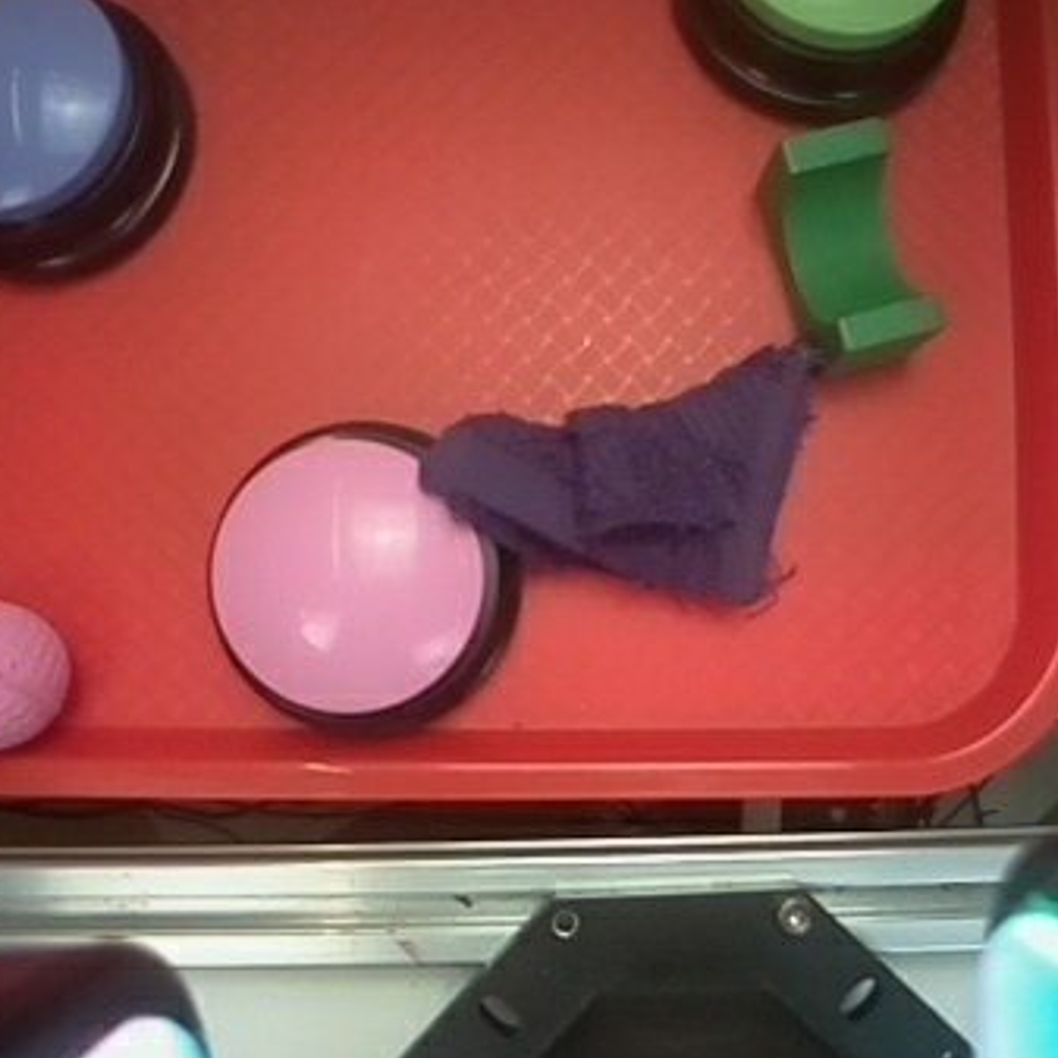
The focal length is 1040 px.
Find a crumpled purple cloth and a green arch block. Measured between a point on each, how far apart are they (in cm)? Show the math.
Crumpled purple cloth: pixel (642, 475), depth ≈ 26.7 cm
Green arch block: pixel (846, 233), depth ≈ 28.3 cm
Gap across the image ≈ 9.0 cm
Depth gap = 28.3 - 26.7 = 1.6 cm
Total distance = √(gap across the image² + depth gap²) = √(9.0² + 1.6²) = 9.1 cm
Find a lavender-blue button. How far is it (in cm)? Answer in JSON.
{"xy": [17, 102], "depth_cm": 25.6}
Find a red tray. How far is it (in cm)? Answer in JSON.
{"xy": [441, 208], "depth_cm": 28.8}
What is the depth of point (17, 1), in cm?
25.6
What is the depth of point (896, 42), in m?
0.274
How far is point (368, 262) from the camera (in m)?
0.288
